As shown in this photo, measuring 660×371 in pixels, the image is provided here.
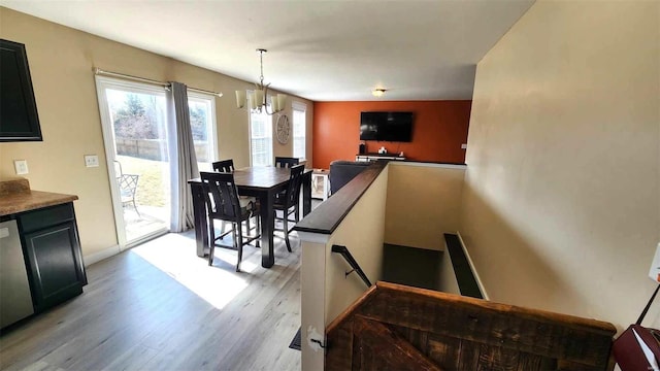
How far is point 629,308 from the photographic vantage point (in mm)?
911

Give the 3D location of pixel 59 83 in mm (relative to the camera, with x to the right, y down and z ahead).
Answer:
(-2568, -964, 2576)

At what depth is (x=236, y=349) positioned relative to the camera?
6.22ft

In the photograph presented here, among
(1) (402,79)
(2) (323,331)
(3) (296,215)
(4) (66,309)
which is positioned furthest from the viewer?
(1) (402,79)

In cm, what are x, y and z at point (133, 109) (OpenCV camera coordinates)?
(-242, -93, 334)

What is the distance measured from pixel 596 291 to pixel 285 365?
5.62 feet

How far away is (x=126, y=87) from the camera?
3182 mm

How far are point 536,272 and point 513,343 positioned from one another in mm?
730

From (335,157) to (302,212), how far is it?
4.37m

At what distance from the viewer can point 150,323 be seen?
2113 millimetres

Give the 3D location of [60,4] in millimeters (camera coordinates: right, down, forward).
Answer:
(-2085, -1400, 2100)

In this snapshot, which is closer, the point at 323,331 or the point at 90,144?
the point at 323,331

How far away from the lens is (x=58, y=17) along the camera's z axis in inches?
92.5

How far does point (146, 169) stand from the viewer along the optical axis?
3.61m

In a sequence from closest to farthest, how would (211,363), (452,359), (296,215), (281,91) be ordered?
(452,359) → (211,363) → (296,215) → (281,91)

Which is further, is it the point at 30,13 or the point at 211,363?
the point at 30,13

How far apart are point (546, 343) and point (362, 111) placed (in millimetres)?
7627

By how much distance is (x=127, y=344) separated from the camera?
1.90 metres

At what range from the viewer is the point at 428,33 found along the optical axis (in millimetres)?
2459

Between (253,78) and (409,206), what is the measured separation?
3515 millimetres

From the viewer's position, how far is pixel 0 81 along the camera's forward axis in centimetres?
217

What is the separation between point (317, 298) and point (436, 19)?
7.31ft

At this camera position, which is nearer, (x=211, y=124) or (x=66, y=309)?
(x=66, y=309)
